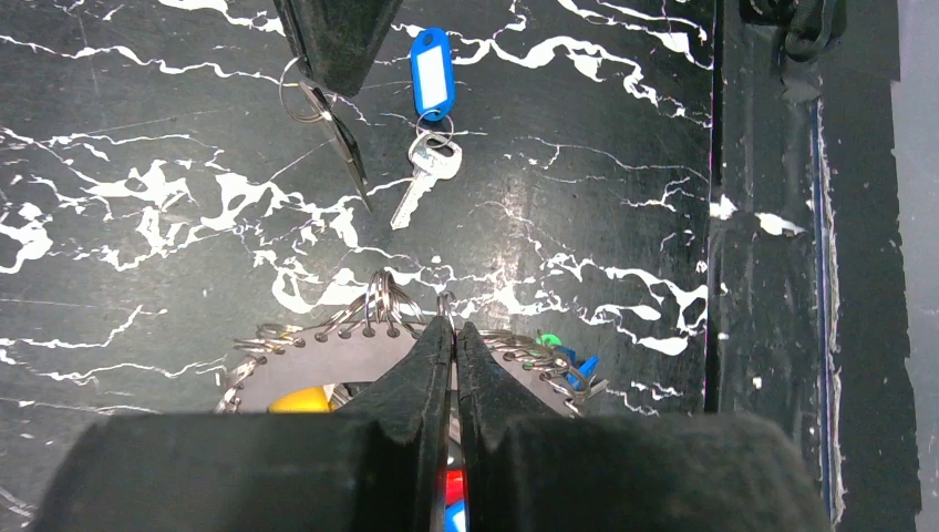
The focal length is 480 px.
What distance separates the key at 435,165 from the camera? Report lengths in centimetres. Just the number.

23.6

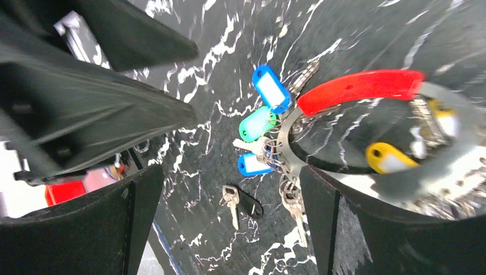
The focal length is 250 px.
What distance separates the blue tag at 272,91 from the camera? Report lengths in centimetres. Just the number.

21.2

